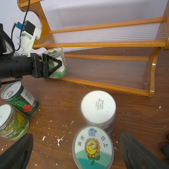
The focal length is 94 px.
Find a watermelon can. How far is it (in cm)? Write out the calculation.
Position in the image: (20, 99)
Edges: (7, 86), (34, 113)
Span in pixels = sqrt((34 - 7)^2 + (113 - 86)^2) = 38 px
Actual span: about 14.0 cm
Distance from the camera = focal length * actual span / span in pixels = 94 * 14.0 / 38 = 34.6 cm
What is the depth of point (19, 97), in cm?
33.2
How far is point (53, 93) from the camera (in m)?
0.438
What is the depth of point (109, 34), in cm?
33.7
